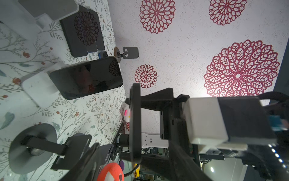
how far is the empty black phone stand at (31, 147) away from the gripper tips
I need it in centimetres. 22.9 cm
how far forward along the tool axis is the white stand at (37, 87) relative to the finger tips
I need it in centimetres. 13.4 cm
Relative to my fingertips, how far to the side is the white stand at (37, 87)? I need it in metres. left 0.206 m
